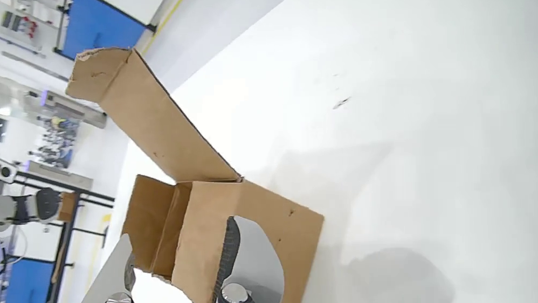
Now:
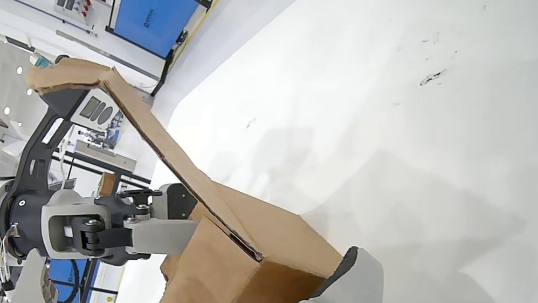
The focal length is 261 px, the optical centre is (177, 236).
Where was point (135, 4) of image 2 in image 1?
[82, 26]
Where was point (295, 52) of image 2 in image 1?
[241, 80]
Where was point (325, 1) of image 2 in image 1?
[262, 39]
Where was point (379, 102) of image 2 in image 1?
[307, 121]
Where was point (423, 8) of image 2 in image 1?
[334, 49]
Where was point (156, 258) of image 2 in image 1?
hidden
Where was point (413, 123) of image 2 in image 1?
[331, 137]
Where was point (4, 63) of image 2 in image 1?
out of view
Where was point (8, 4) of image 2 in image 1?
out of view
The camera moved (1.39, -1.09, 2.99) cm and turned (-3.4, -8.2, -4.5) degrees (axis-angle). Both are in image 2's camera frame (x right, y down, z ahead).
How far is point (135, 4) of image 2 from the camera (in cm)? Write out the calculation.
In image 1: (82, 26)
Lens distortion: too large to triangulate
Depth ≈ 304.8 cm
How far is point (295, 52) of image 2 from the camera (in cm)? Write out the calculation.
In image 1: (241, 80)
Lens distortion: too large to triangulate
Depth ≈ 23.9 cm
